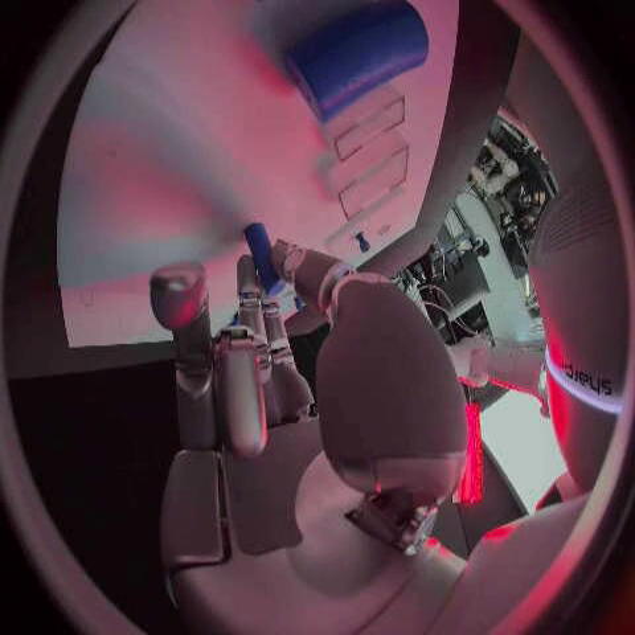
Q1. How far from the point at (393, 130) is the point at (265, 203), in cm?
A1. 10.5

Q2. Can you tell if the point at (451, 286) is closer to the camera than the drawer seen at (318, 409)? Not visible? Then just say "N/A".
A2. N/A

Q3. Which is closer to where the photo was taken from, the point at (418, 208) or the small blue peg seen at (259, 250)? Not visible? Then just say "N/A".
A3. small blue peg seen at (259, 250)

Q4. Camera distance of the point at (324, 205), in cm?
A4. 15.6

